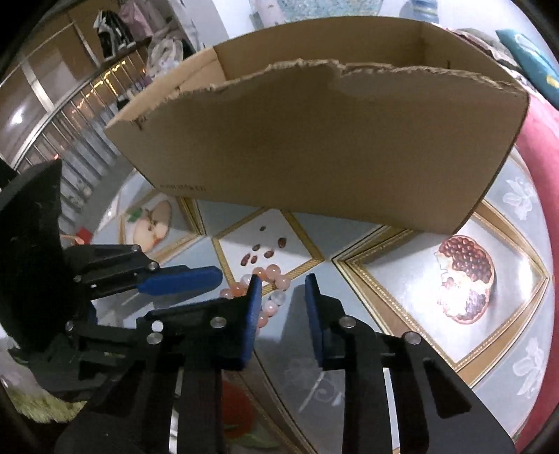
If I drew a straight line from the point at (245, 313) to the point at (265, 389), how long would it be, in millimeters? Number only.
69
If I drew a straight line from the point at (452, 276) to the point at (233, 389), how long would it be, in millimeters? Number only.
163
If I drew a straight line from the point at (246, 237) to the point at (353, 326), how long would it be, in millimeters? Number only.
115
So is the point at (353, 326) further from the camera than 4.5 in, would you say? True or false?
False
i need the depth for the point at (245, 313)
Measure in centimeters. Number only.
8.7
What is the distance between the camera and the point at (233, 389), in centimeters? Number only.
11.3
